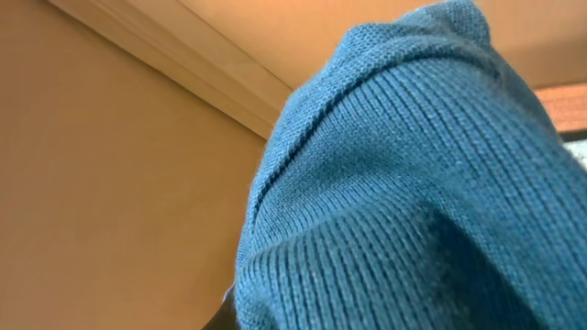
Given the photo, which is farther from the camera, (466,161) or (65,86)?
(65,86)

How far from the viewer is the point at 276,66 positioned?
0.491 m

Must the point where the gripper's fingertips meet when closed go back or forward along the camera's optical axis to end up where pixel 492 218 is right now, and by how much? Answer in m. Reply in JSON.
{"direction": "back", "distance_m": 0.031}

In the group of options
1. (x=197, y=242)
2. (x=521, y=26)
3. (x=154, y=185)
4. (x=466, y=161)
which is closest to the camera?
(x=466, y=161)

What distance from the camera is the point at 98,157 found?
1.308ft

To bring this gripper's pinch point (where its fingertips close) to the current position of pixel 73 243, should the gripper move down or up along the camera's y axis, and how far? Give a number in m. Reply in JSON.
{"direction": "down", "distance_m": 0.065}

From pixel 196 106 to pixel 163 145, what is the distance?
0.082m

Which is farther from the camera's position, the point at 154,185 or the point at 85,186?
the point at 154,185

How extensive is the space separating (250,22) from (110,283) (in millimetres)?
404

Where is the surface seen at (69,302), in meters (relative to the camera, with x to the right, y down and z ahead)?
(-0.283, 0.172, 0.370)

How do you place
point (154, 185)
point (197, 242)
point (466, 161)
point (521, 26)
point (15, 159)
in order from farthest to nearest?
point (197, 242), point (154, 185), point (15, 159), point (521, 26), point (466, 161)

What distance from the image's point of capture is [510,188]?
0.063 meters

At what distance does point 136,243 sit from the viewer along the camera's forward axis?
1.393ft

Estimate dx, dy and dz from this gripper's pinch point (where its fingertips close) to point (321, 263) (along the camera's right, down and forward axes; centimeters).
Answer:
(0.7, -1.2, -2.9)

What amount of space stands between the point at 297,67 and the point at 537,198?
0.444 meters

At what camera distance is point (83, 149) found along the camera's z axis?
387 mm

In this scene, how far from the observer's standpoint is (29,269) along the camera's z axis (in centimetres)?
34.8

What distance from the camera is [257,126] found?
1.763 ft

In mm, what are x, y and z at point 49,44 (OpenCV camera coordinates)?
(-303, -151, 366)

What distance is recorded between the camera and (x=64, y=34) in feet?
1.239

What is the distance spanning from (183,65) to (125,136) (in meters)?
0.137

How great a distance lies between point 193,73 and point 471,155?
46.7cm

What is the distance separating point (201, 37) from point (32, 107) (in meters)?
0.234

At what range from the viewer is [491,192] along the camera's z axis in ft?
0.214

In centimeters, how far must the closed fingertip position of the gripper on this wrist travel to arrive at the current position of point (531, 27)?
32.2

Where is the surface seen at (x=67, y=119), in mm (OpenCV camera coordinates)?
(-291, -59, 378)
